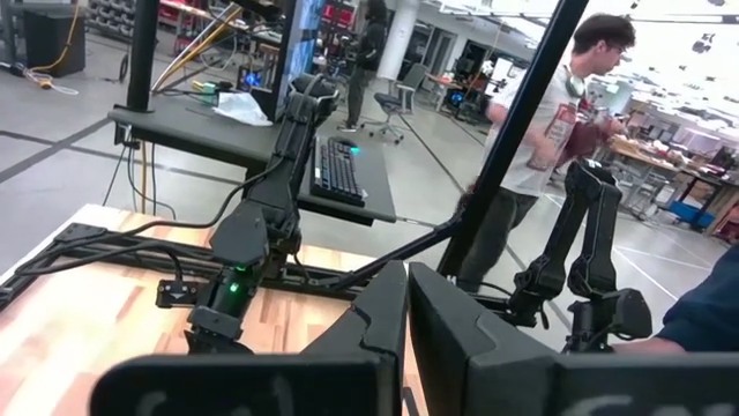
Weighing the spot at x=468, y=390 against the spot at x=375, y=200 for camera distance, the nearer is the spot at x=468, y=390.
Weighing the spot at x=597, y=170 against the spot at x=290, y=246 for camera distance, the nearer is the spot at x=290, y=246.
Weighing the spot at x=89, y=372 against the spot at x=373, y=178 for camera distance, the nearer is the spot at x=89, y=372.
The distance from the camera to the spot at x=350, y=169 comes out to 130.0 centimetres.
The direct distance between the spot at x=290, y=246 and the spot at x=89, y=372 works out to 35.2 centimetres.
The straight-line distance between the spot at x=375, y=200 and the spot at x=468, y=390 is 113.9 centimetres.
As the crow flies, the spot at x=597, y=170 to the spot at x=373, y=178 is 74.2 centimetres.
